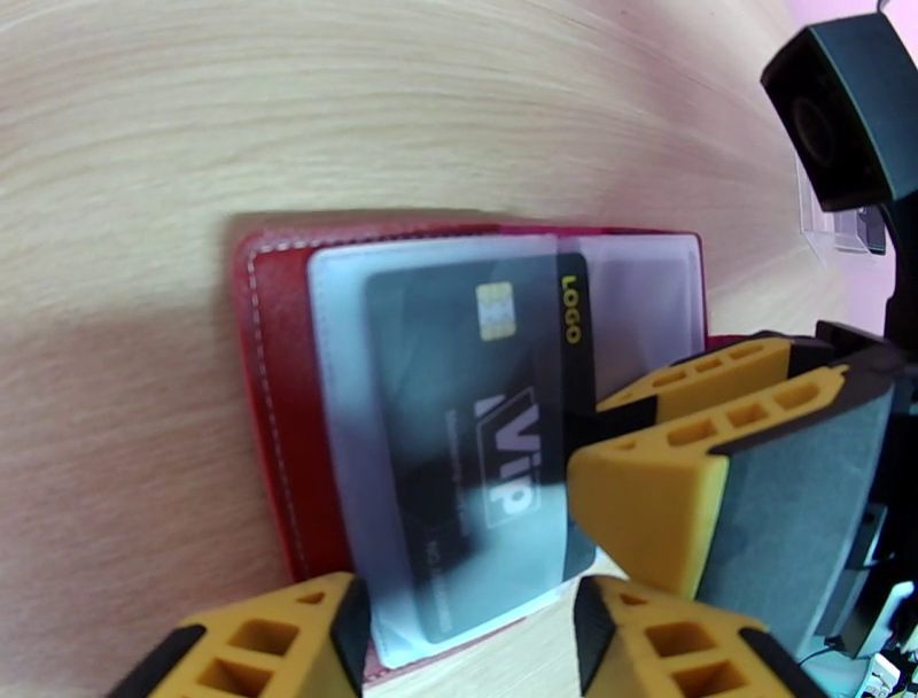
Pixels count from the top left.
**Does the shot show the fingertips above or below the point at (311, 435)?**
below

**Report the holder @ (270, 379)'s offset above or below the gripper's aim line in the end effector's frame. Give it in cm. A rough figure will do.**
5 cm up

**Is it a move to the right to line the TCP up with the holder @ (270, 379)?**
no

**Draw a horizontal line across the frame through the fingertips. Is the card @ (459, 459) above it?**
yes

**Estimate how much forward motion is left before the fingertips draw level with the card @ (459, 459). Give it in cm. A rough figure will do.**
around 2 cm

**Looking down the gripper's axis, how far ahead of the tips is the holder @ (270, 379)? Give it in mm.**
around 10 mm

